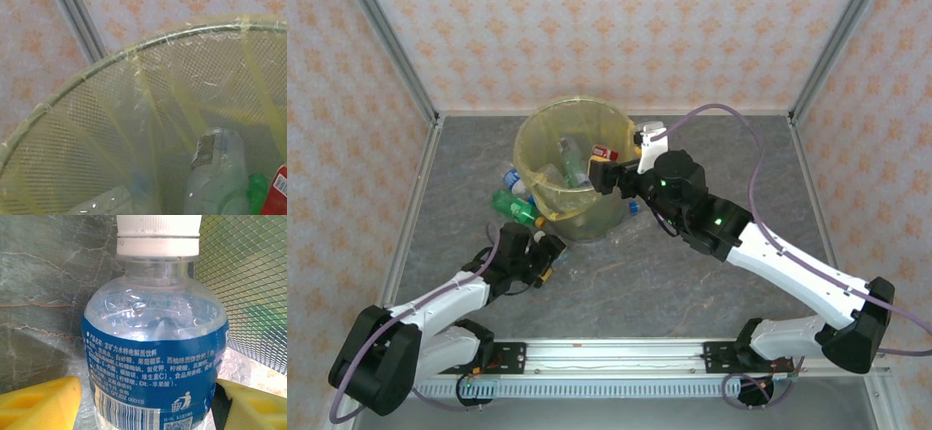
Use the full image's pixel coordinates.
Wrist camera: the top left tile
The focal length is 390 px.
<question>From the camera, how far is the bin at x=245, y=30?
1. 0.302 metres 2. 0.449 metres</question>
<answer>1</answer>
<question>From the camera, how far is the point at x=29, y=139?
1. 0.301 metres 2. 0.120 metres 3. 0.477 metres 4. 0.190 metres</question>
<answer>1</answer>
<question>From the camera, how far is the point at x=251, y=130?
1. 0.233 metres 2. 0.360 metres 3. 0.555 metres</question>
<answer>2</answer>
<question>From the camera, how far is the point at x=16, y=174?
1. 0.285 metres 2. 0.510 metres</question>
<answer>1</answer>
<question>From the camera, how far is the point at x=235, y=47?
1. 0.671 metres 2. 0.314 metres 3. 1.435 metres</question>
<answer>2</answer>
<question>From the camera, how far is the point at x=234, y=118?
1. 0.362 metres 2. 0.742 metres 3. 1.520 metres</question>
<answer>1</answer>
